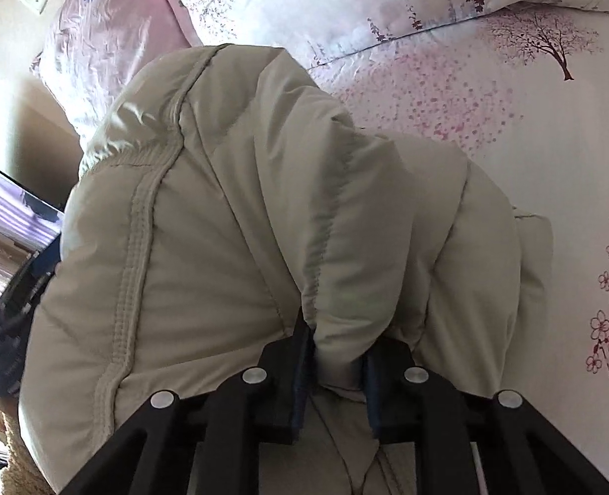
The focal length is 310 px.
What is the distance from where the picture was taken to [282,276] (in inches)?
4.52

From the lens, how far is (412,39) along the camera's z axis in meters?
0.231

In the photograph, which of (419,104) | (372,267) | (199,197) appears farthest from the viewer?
(419,104)

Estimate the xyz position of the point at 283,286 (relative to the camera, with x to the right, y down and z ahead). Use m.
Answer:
(-0.008, 0.015, 0.115)

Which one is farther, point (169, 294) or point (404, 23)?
point (404, 23)

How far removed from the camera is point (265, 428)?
0.208 feet

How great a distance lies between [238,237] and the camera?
119 mm

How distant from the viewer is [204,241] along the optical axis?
0.393ft

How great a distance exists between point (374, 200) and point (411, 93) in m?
0.170

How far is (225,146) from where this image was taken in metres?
0.125

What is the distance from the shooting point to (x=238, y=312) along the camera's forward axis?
0.115m

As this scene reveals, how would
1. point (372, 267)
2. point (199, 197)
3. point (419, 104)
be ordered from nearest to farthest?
point (372, 267), point (199, 197), point (419, 104)

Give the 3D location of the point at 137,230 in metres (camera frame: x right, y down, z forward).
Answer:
(-0.076, -0.007, 0.124)

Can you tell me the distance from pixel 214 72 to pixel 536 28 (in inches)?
10.55

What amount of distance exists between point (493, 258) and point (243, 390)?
0.094m

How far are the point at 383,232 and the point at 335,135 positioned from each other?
1.27 inches

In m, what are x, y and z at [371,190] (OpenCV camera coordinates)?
(0.019, -0.017, 0.085)

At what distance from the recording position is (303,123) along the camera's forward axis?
9.9 cm

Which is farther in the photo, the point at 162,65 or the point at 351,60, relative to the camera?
the point at 351,60

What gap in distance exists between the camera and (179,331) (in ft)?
0.376

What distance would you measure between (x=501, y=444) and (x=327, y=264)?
2.70 inches

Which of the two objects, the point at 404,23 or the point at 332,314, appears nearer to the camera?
the point at 332,314

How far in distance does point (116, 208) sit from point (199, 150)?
2.01 inches
